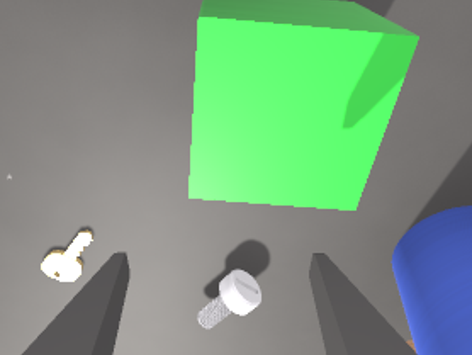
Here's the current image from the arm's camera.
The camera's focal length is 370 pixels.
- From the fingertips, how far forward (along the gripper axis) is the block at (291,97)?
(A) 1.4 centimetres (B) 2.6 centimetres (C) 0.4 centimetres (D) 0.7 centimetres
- (B)
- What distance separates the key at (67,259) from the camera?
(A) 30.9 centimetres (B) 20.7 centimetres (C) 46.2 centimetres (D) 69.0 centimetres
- (B)
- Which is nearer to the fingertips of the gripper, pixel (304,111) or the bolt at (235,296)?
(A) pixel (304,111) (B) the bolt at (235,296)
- (A)
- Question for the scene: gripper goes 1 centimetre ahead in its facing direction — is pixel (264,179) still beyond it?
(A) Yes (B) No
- (A)
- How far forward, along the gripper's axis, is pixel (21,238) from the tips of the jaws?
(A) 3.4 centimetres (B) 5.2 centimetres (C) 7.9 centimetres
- (C)
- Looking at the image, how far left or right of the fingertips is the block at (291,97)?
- right by 1.9 centimetres
